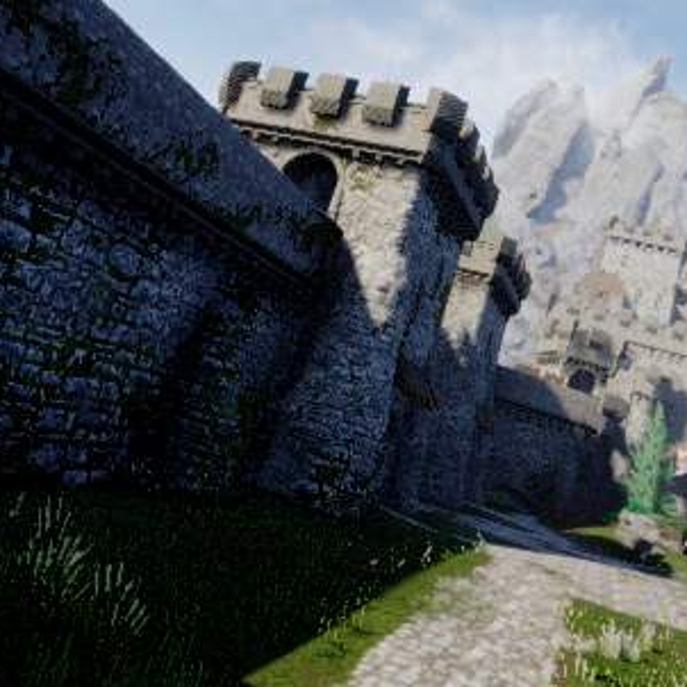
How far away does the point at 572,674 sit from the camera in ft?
47.8

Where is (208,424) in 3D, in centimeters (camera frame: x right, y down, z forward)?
(-386, 212, 2232)

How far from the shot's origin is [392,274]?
1132 inches

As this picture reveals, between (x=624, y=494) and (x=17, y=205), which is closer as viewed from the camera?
(x=17, y=205)

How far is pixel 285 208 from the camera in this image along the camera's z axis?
2478cm

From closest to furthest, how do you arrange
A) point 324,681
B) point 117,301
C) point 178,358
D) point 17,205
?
point 324,681
point 17,205
point 117,301
point 178,358

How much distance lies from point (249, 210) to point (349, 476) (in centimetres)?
1081

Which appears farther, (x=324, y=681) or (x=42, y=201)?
(x=42, y=201)

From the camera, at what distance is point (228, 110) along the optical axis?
106 ft

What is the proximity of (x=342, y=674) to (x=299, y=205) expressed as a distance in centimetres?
1673

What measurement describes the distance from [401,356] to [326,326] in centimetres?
405

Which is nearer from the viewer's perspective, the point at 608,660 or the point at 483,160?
the point at 608,660

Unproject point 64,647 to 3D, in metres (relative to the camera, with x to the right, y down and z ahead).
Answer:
(-3.19, 3.37, 9.53)

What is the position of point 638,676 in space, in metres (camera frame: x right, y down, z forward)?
(6.31, 6.83, 16.77)

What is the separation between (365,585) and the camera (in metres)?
17.8

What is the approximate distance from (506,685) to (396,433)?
21.5 m

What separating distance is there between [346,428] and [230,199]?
1029 centimetres

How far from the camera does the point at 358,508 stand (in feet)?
93.2

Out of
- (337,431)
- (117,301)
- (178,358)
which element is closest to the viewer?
(117,301)

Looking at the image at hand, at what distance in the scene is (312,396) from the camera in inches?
1117

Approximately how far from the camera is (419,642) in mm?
14748

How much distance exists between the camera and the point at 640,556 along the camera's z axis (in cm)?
4701

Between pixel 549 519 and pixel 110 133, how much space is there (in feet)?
161
